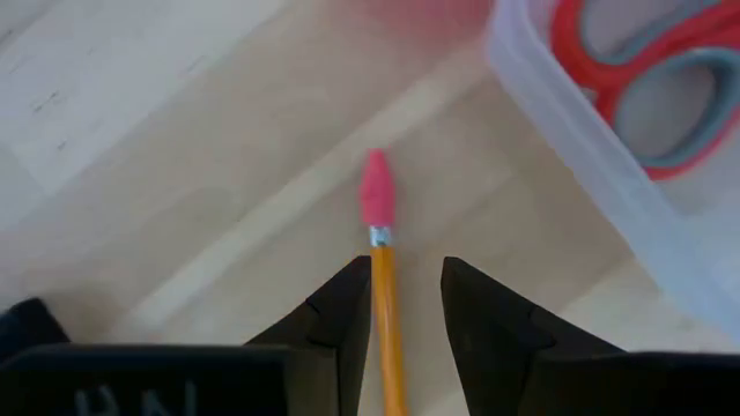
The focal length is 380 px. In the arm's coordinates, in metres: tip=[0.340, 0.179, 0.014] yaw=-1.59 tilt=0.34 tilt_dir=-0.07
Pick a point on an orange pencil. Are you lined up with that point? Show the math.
Orange pencil: at (384, 312)
Going straight down, the gripper lands at: (401, 265)
Gap right in the picture ≈ -0.007 m
Gap up in the picture ≈ -0.015 m
Picture right, in the arm's axes = (cos(yaw), sin(yaw)) = (cos(-1.59), sin(-1.59)) = (-0.019, -1.000)
Picture up, in the arm's axes = (-sin(yaw), cos(yaw)) = (1.000, -0.019)
Move = gap right × picture right + gap up × picture up = -0.007 × (-0.019, -1.000) + (-0.015) × (1.000, -0.019) = (-0.015, 0.007) m
Target = tip + move = (0.340, 0.179) + (-0.015, 0.007) = (0.325, 0.186) m
Distance to move = √((-0.015)² + 0.007²) = 0.017 m
Lined up (within 0.02 m)? 0.017 < 0.02, so yes
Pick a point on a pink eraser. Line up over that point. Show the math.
Pink eraser: at (378, 200)
Going straight down, the gripper lands at: (401, 265)
Gap right in the picture ≈ -0.008 m
Gap up in the picture ≈ 0.023 m
Picture right, in the arm's axes = (cos(yaw), sin(yaw)) = (cos(-1.59), sin(-1.59)) = (-0.019, -1.000)
Picture up, in the arm's axes = (-sin(yaw), cos(yaw)) = (1.000, -0.019)
Move = gap right × picture right + gap up × picture up = -0.008 × (-0.019, -1.000) + 0.023 × (1.000, -0.019) = (0.023, 0.008) m
Target = tip + move = (0.340, 0.179) + (0.023, 0.008) = (0.363, 0.187) m
Distance to move = √(0.023² + 0.008²) = 0.024 m
Lined up already (within 0.02 m)? 0.024 ≥ 0.02, so no
